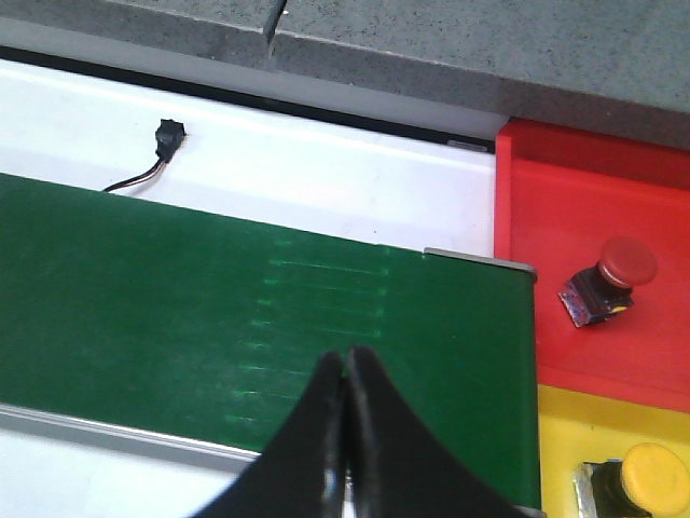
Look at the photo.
- Which side would I find the yellow tray at <556, 432> on relative to my fingers, left or right? Format: JSON
- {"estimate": "right"}
- If I want the fingers aimed exactly at the yellow button at <647, 475>, how do I shift them without going forward (mm)? Format: JSON Positive means right and up.
- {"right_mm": 162, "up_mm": -148}
- Looking through the gripper camera, what's the vertical distance between the gripper's aim line and the yellow tray at <556, 432> (mm)? Format: JSON Count up as positive.
- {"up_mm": -182}
- I need to center on the red button at <618, 274>. Shift left or right? Format: JSON
- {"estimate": "right"}
- In the approach direction, what's the distance between the fingertips and the yellow button at <647, 475> (mm)? Format: JSON
- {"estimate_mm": 132}
- how far sideways is the green belt at <215, 290> from the tool tip
I need it in mm. Format: JSON Positive means right.
- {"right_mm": -84}
